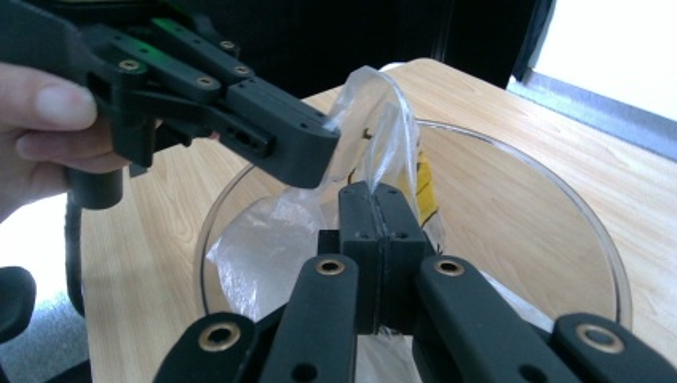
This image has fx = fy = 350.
Give the depth of the spot at pixel (652, 90) relative to the camera. Answer in a sentence.
The spot at pixel (652, 90) has a depth from the camera of 139.5 centimetres.

Is the spot at pixel (308, 27) nearer the camera than the spot at pixel (380, 252), or is it the reverse? Answer in a sentence.
Comparing how far the spot at pixel (308, 27) and the spot at pixel (380, 252) are from the camera, the nearer is the spot at pixel (380, 252).

Estimate depth: the spot at pixel (391, 18). Answer in a sentence.
The distance from the camera to the spot at pixel (391, 18) is 141.2 centimetres.

